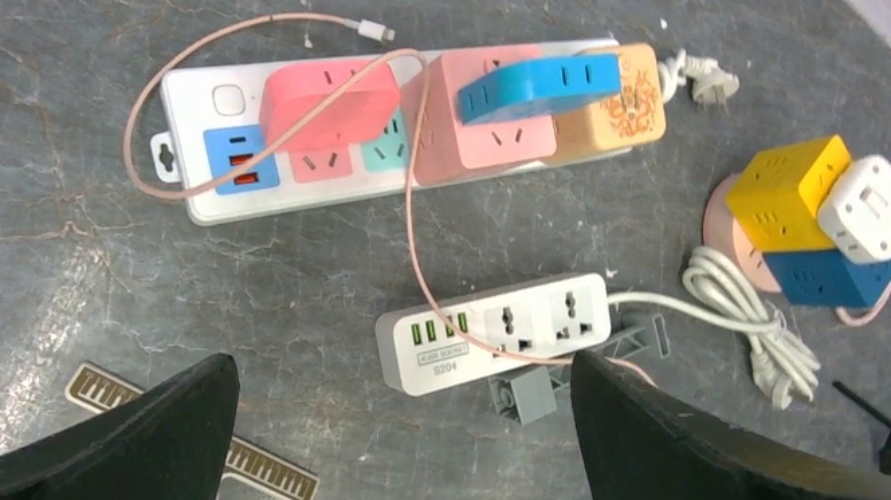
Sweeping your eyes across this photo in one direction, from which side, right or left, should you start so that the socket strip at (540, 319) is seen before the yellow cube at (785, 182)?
left
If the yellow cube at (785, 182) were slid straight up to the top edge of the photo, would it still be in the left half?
no
